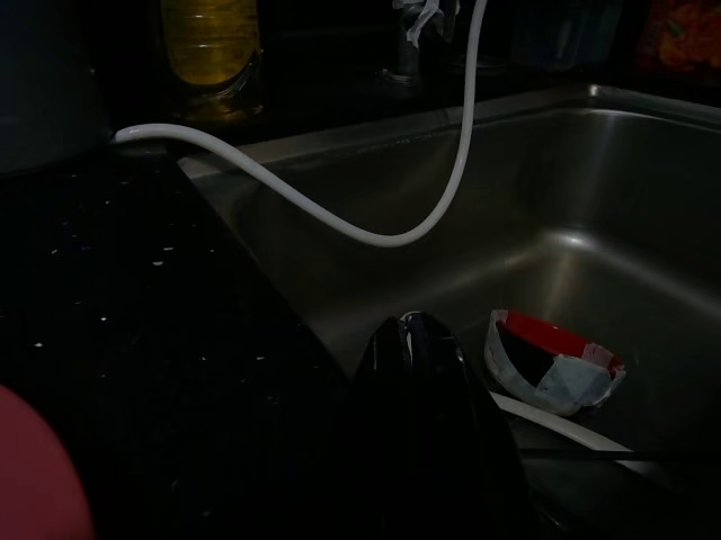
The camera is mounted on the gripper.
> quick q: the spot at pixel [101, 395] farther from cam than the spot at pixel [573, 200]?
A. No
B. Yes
A. No
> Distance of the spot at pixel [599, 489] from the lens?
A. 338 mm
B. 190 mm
A. 338 mm
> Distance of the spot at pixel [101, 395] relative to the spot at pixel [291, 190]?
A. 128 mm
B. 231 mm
B. 231 mm
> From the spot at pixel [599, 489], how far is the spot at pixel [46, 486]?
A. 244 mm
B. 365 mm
B. 365 mm
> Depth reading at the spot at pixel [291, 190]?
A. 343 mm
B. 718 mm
A. 343 mm
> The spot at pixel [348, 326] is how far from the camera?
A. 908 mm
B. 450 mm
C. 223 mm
B. 450 mm
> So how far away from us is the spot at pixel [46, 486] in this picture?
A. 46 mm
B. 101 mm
B. 101 mm
